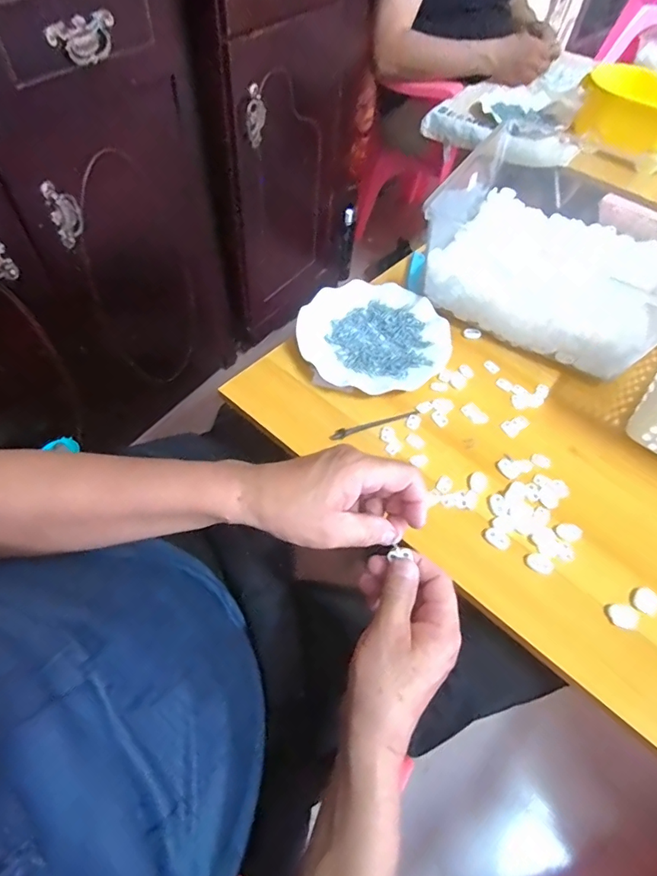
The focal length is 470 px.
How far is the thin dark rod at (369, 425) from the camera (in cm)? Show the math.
Edges: (329, 438), (416, 409)
True size: about 10.1 cm
Apparent size = sqrt((416 - 329)^2 + (438 - 409)^2) = 92 px
Distance = focal length * true size / apparent size = 470 * 10.1 / 92 = 51.6 cm
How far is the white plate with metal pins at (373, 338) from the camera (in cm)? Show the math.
Edges: (295, 338), (452, 338)
True size: about 19.5 cm
Apparent size = 452 - 295 = 157 px
Distance = focal length * true size / apparent size = 470 * 19.5 / 157 = 58.4 cm
